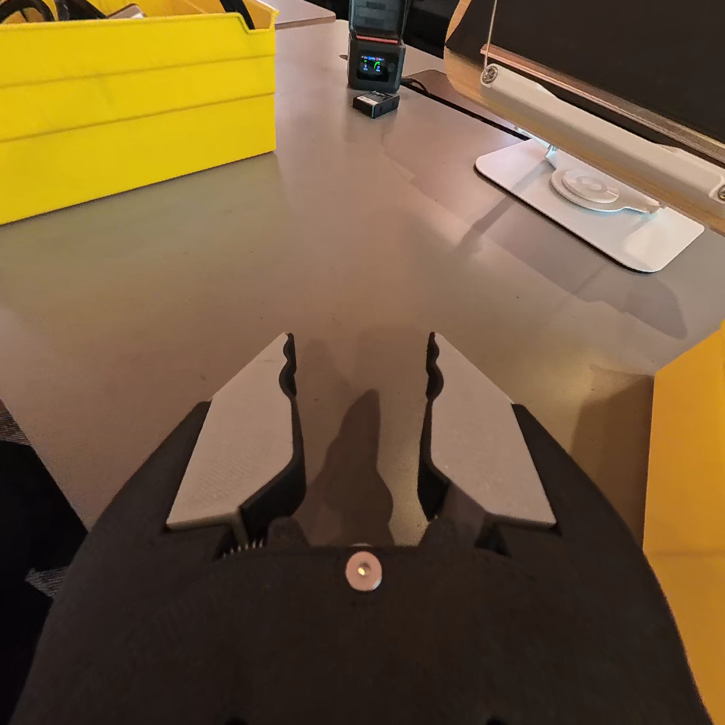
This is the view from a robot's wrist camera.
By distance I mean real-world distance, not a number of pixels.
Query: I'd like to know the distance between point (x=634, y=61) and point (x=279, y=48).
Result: 524 mm
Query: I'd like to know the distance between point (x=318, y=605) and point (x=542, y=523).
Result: 45 mm
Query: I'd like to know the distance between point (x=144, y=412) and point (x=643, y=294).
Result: 395 mm
